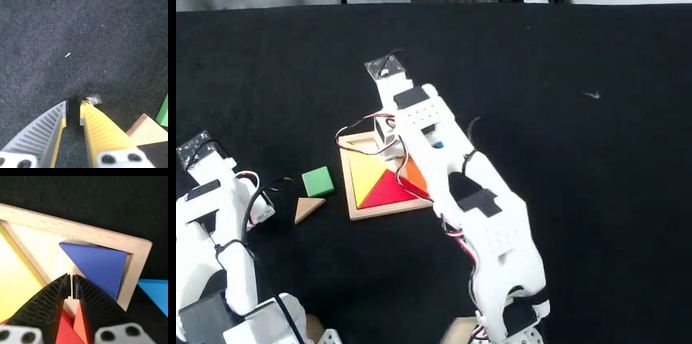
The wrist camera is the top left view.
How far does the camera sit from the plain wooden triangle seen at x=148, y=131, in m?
around 0.13 m
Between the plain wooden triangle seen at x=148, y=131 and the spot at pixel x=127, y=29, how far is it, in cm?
around 8 cm
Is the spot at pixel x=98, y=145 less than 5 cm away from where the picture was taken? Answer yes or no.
no
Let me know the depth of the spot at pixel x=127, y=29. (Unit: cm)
around 11 cm
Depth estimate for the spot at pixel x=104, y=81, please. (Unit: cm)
around 12 cm
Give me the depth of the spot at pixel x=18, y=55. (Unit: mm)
around 111 mm
